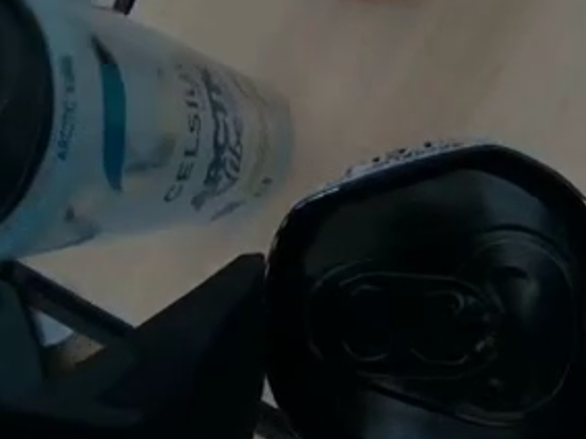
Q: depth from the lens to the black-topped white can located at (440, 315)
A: Estimated at 3.8 inches.
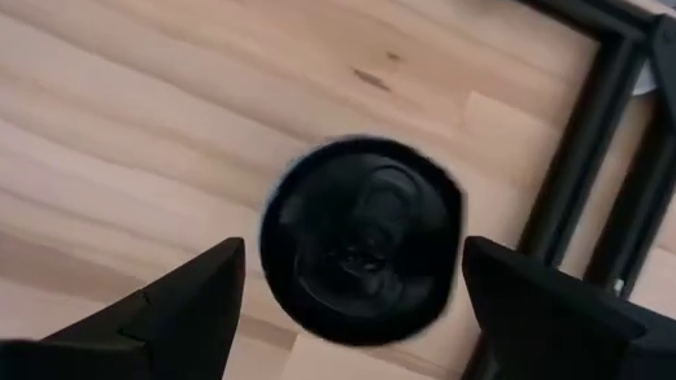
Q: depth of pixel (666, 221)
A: Estimated at 12.0 inches.
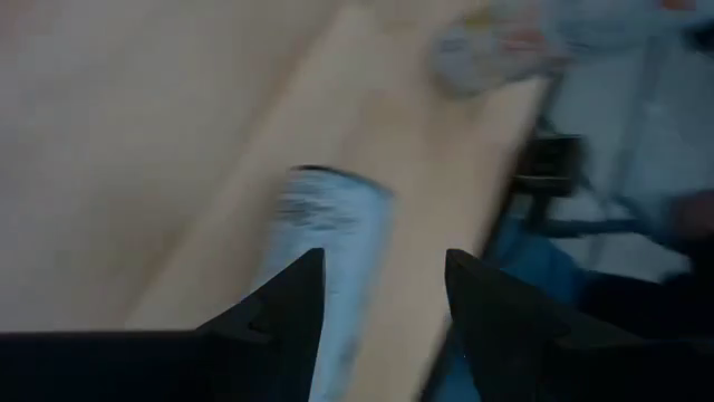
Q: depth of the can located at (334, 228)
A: Estimated at 6.6 inches.
